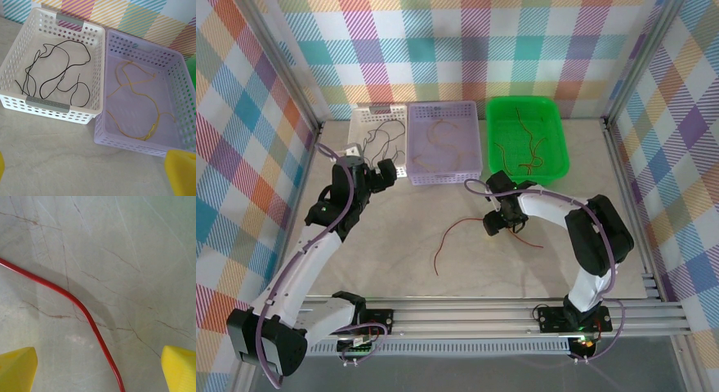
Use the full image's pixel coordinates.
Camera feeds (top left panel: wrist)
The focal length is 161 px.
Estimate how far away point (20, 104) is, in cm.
32.3
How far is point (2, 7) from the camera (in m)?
0.488
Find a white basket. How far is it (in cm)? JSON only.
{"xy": [47, 104], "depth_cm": 28.7}
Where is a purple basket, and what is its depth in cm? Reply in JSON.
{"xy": [134, 141], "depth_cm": 29.6}
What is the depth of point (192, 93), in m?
0.416
